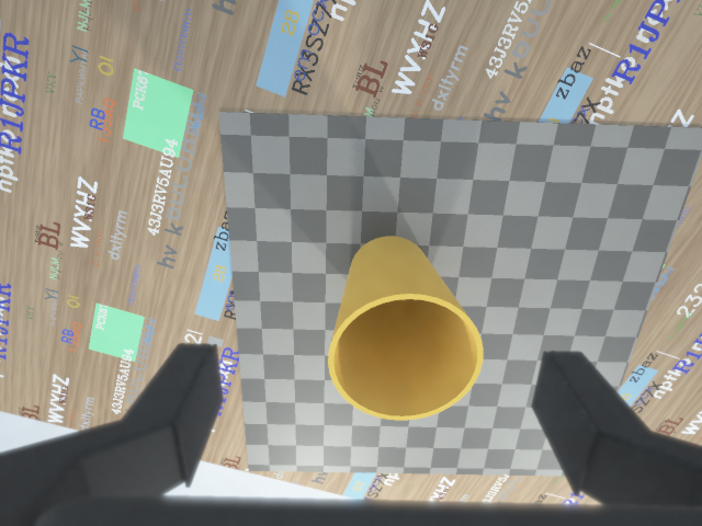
When you look at this photo, can you tell me which of the two, point x=303, y=413 or point x=512, y=210, is positioned farther away from the camera that took it?
Answer:
point x=303, y=413
Report the point-to-point distance between the cup at x=402, y=336 and point x=512, y=210. Use m. A rough figure will do.
Answer:
0.11
Of the two, point x=318, y=393 and point x=157, y=149, which is closest to the camera?
Answer:
point x=157, y=149
What is the direct line distance between point x=157, y=149 and point x=303, y=413? Use m. A rough figure will do.
Answer:
0.23
